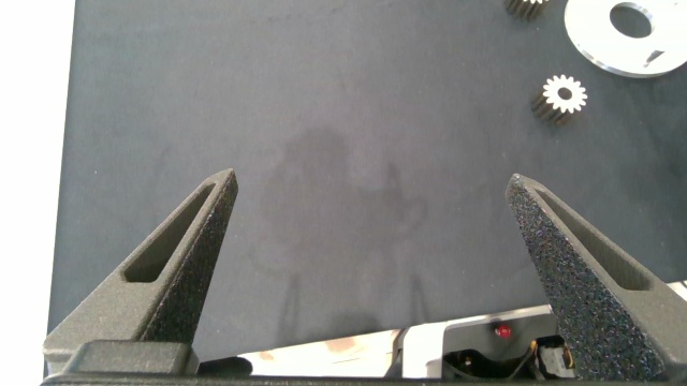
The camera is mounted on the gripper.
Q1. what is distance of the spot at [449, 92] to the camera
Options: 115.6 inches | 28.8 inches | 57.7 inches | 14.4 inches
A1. 14.4 inches

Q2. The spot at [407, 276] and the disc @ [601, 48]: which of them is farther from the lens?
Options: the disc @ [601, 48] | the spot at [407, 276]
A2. the disc @ [601, 48]

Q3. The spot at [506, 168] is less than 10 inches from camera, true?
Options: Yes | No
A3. No

